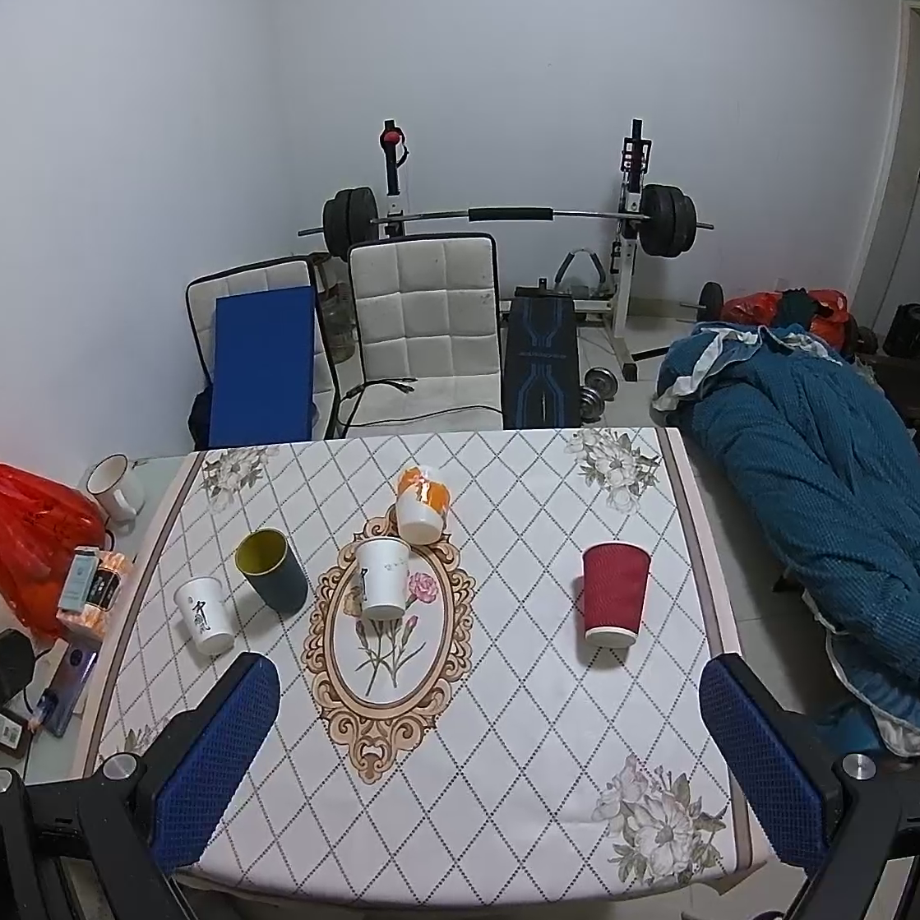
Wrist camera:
1. Tell me: right or left, which way does the dark cup at (266, 560) have to move to be centred across the width of the photo?
(A) left
(B) right
B
2. Which direction, right or left, would a robot push the orange-and-white cup at (421, 492) to get it to the dark cup at (266, 560)?
(A) right
(B) left
B
3. Moving the dark cup at (266, 560) horizontally to reach the red cup at (613, 567): right or left?
(A) right
(B) left
A
4. Which way must the orange-and-white cup at (421, 492) move to reach the white cup at (202, 600), left or right?
(A) right
(B) left
B
